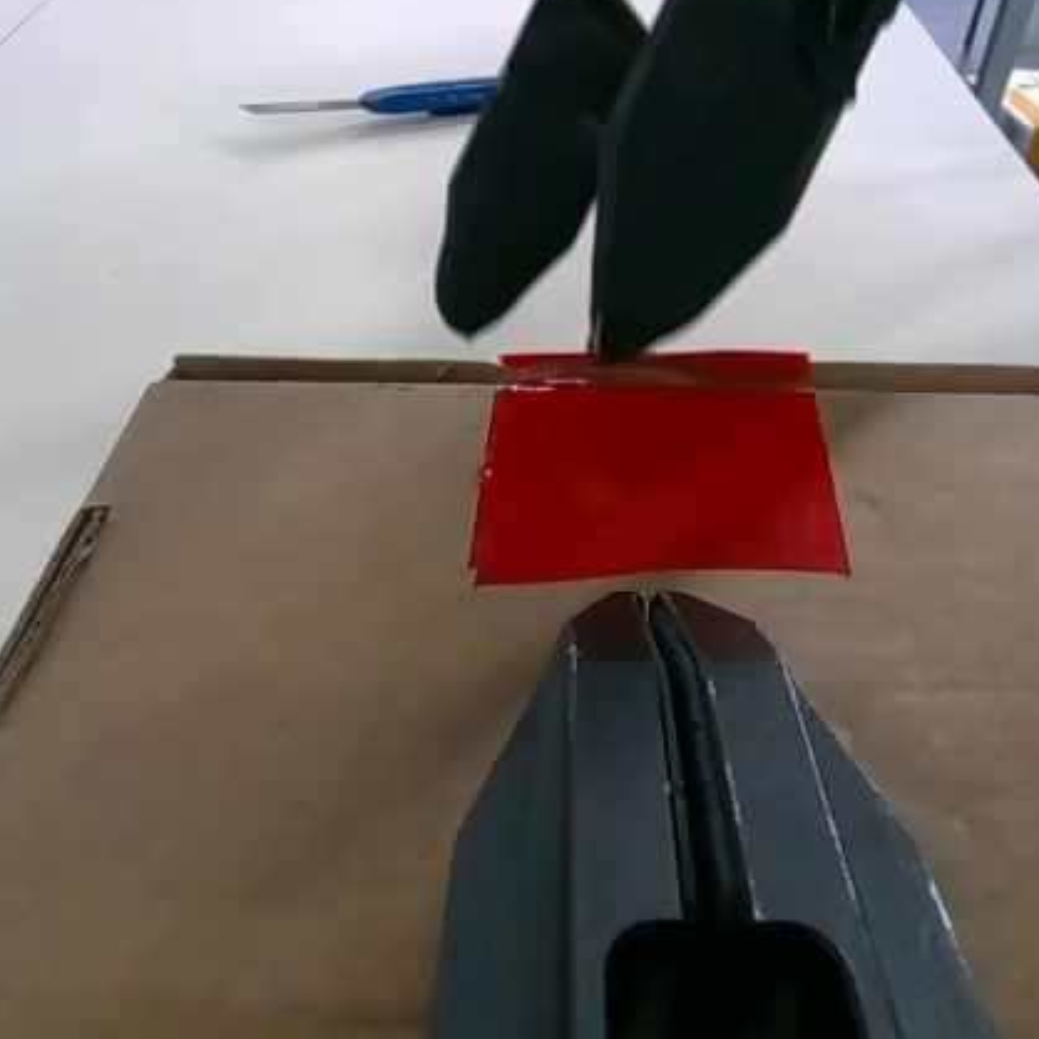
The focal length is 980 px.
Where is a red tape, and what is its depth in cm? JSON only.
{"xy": [659, 483], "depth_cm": 12.1}
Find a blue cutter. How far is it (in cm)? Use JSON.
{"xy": [379, 100], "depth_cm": 38.6}
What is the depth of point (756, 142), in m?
0.123
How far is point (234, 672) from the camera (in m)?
0.109
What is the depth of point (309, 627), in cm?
11.1
